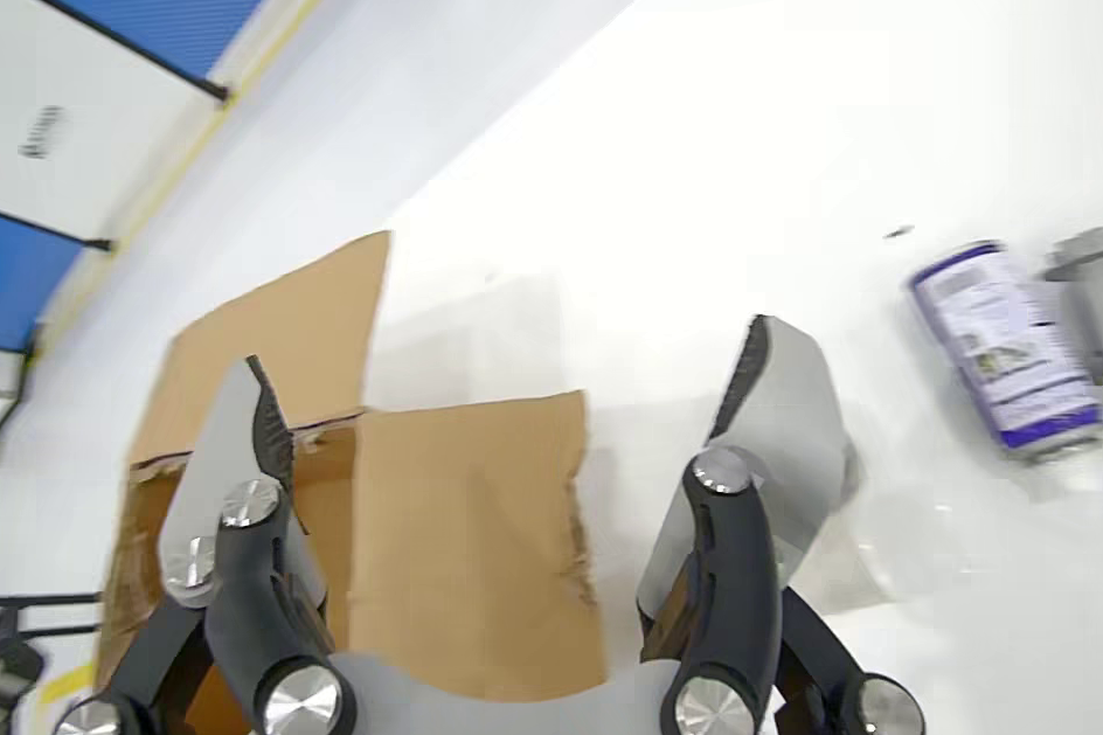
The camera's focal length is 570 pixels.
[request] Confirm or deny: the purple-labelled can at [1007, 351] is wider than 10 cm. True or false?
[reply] False.
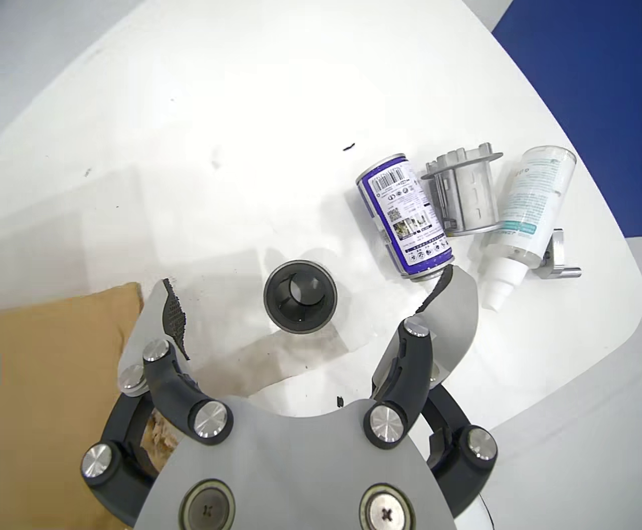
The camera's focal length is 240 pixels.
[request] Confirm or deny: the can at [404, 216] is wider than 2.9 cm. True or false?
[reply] True.
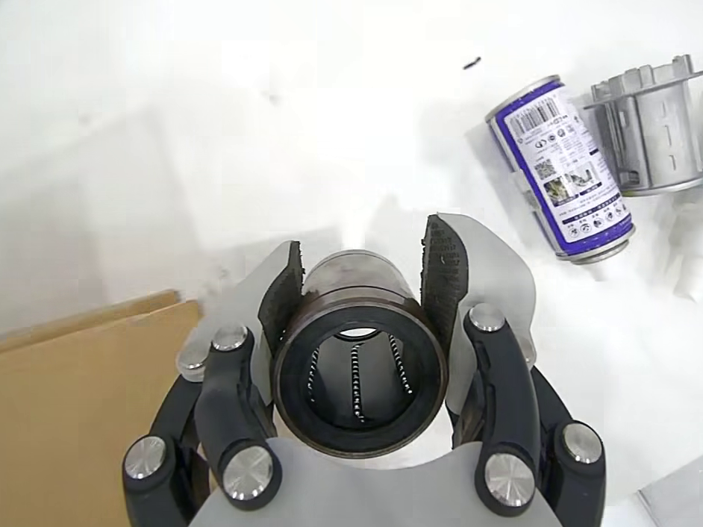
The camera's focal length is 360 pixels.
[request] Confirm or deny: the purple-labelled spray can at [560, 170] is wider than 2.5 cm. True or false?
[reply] True.
